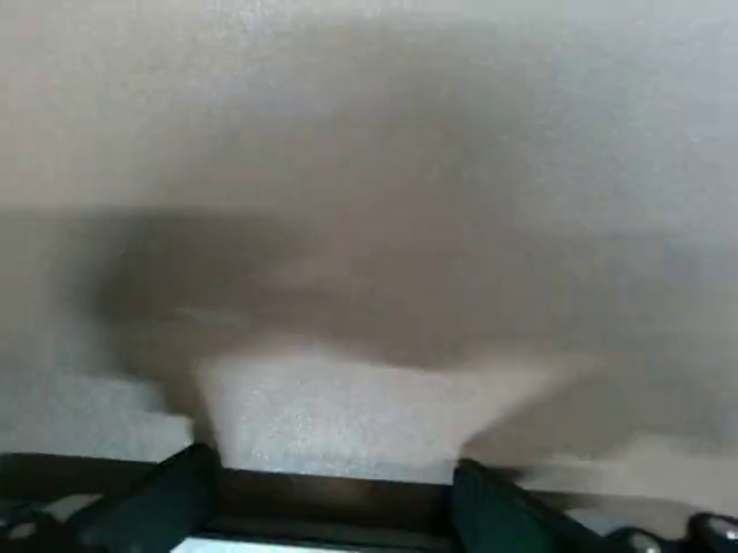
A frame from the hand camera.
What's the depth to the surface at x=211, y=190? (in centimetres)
10.8
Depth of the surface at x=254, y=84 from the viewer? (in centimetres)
10.1
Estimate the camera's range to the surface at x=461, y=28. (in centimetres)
9.4
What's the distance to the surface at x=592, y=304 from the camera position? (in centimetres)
11.0
